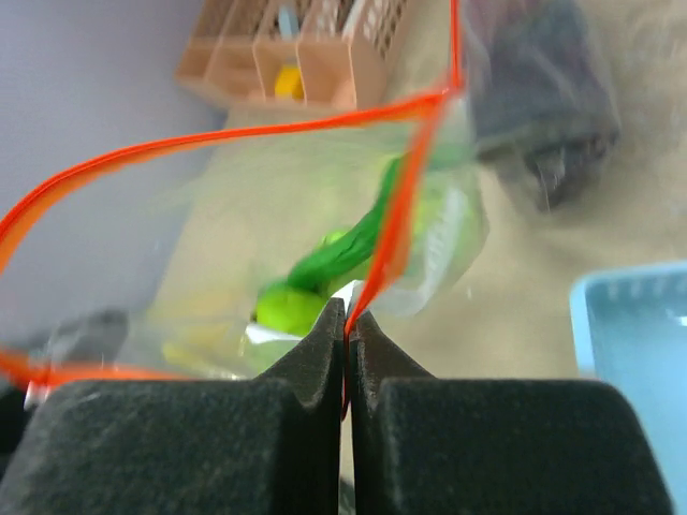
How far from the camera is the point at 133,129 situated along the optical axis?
62.3 cm

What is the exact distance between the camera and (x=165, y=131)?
66.2cm

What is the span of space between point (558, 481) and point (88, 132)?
694mm

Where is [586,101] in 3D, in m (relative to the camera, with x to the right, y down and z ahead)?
(0.168, -0.115, 0.297)

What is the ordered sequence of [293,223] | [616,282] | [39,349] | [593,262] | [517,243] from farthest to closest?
[293,223] → [517,243] → [593,262] → [616,282] → [39,349]

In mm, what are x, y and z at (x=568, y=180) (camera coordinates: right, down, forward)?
(176, -67, 339)

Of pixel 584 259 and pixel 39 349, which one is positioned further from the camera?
pixel 584 259

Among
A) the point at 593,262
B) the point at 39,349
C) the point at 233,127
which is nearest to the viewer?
the point at 39,349

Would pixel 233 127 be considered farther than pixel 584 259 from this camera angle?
Yes

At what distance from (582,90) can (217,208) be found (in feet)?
1.709

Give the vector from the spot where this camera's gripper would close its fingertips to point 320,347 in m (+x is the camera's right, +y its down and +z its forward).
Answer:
(-0.006, 0.004, -0.052)

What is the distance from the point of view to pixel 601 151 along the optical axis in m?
0.328

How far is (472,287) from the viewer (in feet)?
1.376

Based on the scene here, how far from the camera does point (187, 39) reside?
648 mm

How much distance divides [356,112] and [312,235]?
16.1 centimetres

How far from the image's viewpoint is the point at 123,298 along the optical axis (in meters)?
0.678

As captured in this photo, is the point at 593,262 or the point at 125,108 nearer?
the point at 593,262

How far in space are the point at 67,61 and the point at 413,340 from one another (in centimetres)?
55.9

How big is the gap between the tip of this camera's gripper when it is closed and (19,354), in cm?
16.5

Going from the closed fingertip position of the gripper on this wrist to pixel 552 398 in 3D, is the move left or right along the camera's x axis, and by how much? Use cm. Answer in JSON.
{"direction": "right", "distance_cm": 1.7}

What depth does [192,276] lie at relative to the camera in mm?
652

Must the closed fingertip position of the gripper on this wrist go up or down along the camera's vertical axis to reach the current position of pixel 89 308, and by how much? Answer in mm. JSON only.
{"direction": "down", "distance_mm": 54}

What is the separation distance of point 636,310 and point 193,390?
0.393 meters

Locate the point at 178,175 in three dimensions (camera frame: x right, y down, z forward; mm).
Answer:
(-286, -146, 697)

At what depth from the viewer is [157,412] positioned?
0.033 m

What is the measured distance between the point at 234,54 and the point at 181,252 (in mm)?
312

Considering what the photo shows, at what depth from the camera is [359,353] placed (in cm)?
9.4
